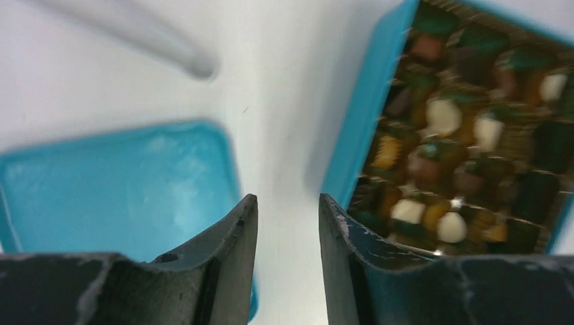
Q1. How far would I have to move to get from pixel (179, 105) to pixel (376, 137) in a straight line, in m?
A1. 0.159 m

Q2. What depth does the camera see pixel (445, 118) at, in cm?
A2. 23.4 cm

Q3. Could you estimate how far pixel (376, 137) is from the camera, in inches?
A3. 8.9 in

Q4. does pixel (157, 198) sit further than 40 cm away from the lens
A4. no

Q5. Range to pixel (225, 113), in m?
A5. 0.242 m

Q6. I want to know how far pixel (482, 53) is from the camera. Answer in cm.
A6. 21.9 cm

